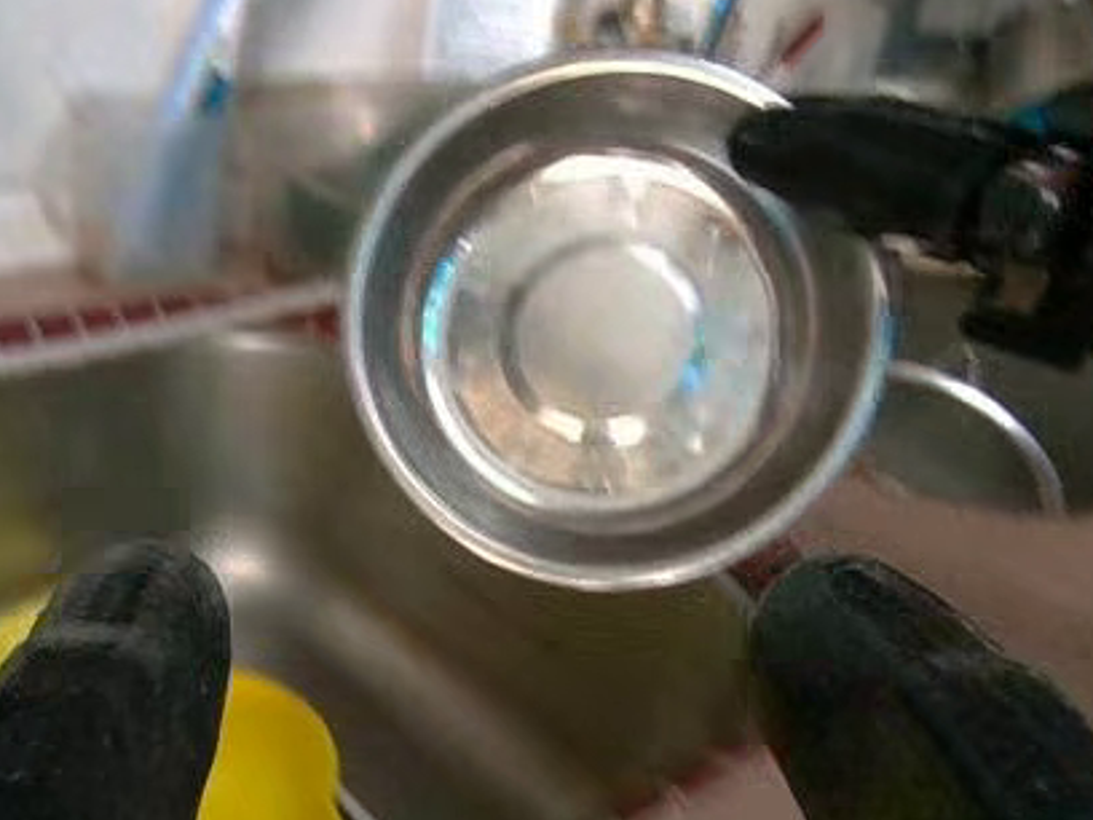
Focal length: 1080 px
the steel bowl at (705, 355) width estimate ... 0.131m
